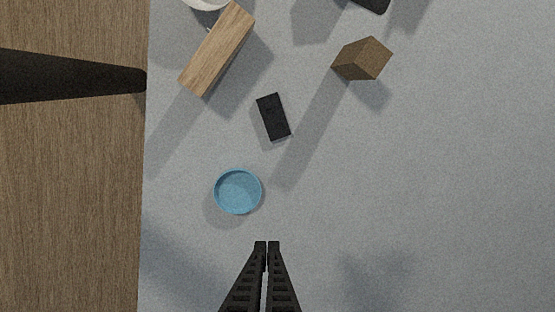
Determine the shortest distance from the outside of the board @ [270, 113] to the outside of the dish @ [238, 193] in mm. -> ~61mm
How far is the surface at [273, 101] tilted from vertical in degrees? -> ~90 degrees
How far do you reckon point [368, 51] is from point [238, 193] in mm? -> ~302mm
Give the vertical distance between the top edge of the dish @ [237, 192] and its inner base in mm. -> ~15mm
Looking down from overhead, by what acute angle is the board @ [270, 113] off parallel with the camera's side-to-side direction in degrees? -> ~71 degrees
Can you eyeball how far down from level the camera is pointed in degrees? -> ~74 degrees
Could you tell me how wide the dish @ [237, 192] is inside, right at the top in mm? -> ~78mm
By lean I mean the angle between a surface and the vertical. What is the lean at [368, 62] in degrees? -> ~90 degrees
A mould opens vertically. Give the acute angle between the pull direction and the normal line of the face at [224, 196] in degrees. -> ~1 degree
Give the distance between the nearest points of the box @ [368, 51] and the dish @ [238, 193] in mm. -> ~217mm
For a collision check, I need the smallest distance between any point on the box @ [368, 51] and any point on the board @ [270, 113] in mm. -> ~96mm
